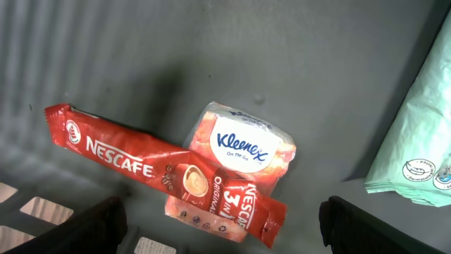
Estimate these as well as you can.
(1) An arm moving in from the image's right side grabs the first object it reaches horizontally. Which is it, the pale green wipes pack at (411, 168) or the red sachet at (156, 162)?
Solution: the pale green wipes pack
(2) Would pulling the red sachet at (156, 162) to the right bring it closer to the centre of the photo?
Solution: yes
